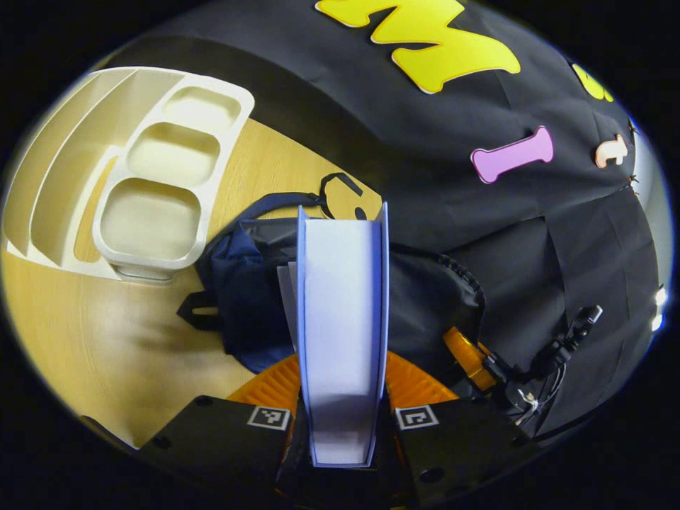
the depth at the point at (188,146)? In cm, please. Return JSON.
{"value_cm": 14.9}
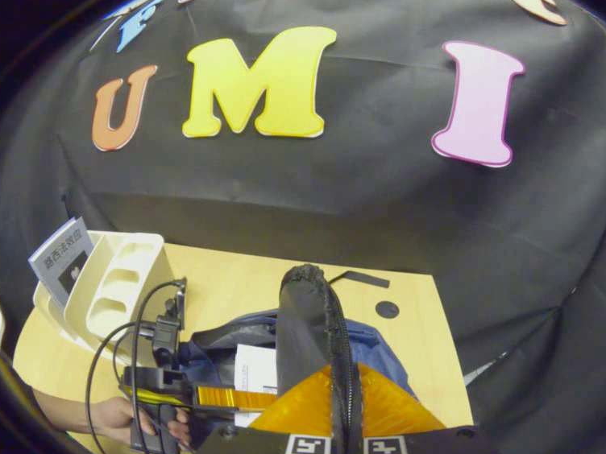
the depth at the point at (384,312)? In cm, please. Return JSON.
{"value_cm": 53.6}
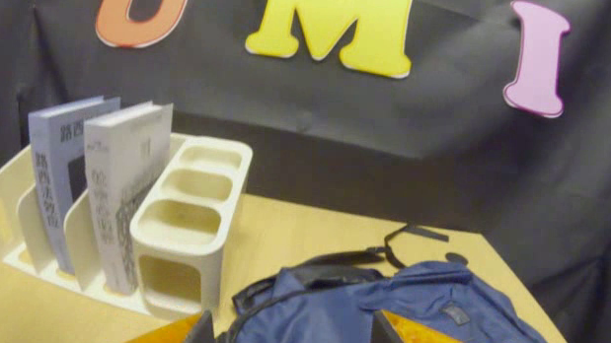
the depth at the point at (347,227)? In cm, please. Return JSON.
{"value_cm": 70.1}
